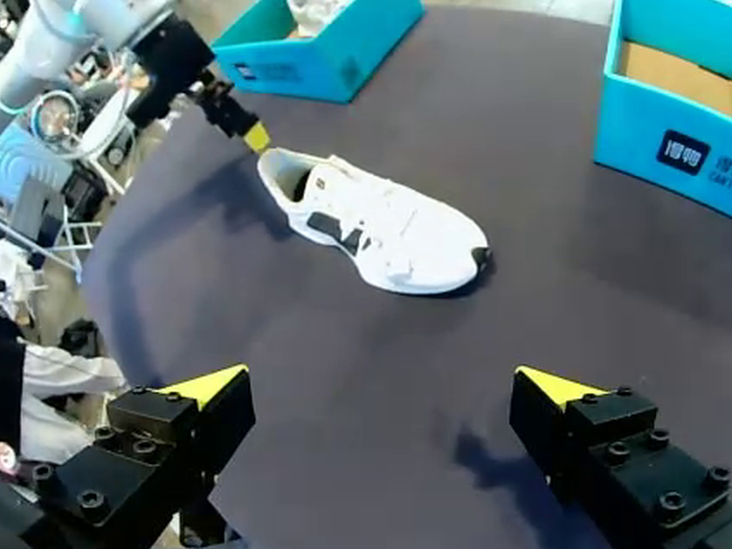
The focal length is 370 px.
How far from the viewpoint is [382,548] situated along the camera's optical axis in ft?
1.034

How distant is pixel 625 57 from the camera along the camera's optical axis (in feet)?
1.264

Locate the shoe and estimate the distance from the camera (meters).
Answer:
[385, 223], 0.378 meters

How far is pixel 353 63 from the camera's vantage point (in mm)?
540

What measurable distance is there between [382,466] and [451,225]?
10.47 inches

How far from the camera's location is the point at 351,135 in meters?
0.543

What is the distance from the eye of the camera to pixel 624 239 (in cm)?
32.9

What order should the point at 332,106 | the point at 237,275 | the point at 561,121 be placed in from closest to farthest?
the point at 561,121
the point at 237,275
the point at 332,106

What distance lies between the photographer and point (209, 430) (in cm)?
8.3

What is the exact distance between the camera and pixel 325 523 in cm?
34.8

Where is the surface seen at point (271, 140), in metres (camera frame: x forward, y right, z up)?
(0.621, -0.176, 0.243)

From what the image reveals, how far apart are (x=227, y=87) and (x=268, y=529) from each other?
1.696ft

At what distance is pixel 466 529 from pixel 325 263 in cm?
36.2

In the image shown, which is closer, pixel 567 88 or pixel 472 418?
pixel 472 418

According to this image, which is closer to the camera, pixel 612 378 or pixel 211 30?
pixel 612 378

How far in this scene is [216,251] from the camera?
57.0 centimetres

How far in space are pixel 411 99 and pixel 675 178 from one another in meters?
0.406

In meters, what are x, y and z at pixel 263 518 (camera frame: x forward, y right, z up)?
(0.376, -0.133, -0.315)
